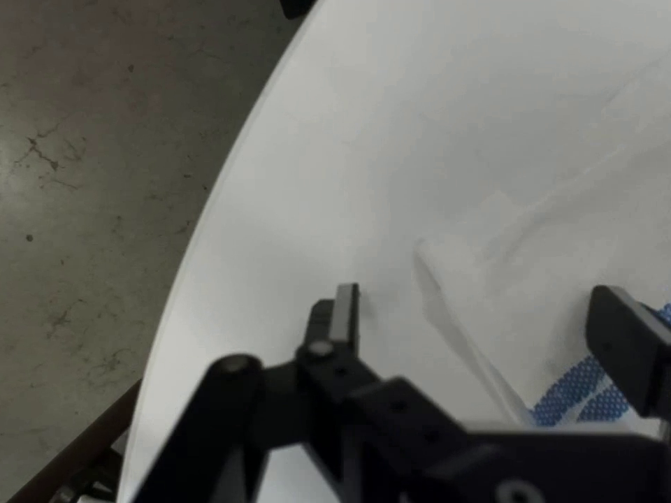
Q: What's the camera depth reading for the spot at pixel x=85, y=138?
A. 39.3 in
B. 71.0 in
C. 21.7 in
D. 12.0 in
A: A. 39.3 in
Q: The spot at pixel x=226, y=222 or the spot at pixel x=61, y=413: which one is nearer the camera?
A. the spot at pixel x=61, y=413
B. the spot at pixel x=226, y=222
A: B. the spot at pixel x=226, y=222
Q: Need the closer of the spot at pixel x=288, y=338 and the spot at pixel x=17, y=466 to the camera.
A. the spot at pixel x=288, y=338
B. the spot at pixel x=17, y=466
A: A. the spot at pixel x=288, y=338
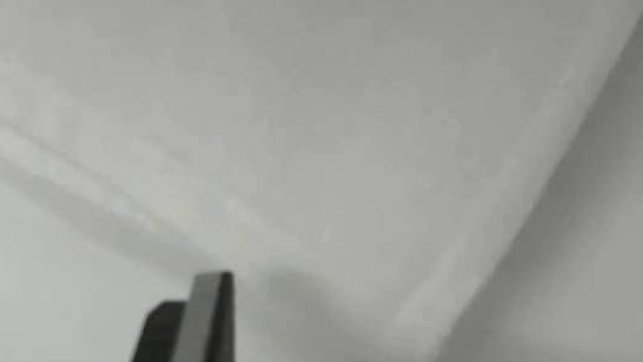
Q: What's the camera depth reading for the spot at pixel x=565, y=245?
A. 8.1 in
B. 13.2 in
A: A. 8.1 in
Q: The spot at pixel x=519, y=33 or the spot at pixel x=17, y=191: which one is nearer the camera?
A. the spot at pixel x=17, y=191
B. the spot at pixel x=519, y=33
A: B. the spot at pixel x=519, y=33
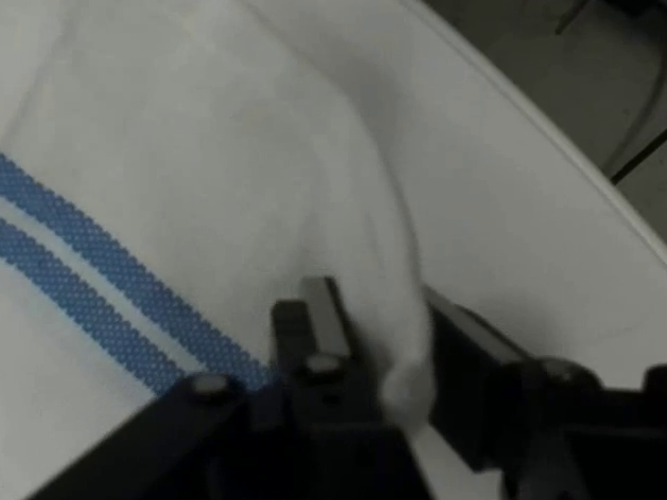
Q: What's the camera depth reading for the spot at pixel x=468, y=252?
A. 1.9 in
B. 12.5 in
C. 6.7 in
D. 3.6 in
A: C. 6.7 in
Q: The spot at pixel x=92, y=273 or the spot at pixel x=643, y=190: which one is nearer the camera?
A. the spot at pixel x=92, y=273
B. the spot at pixel x=643, y=190
A: A. the spot at pixel x=92, y=273
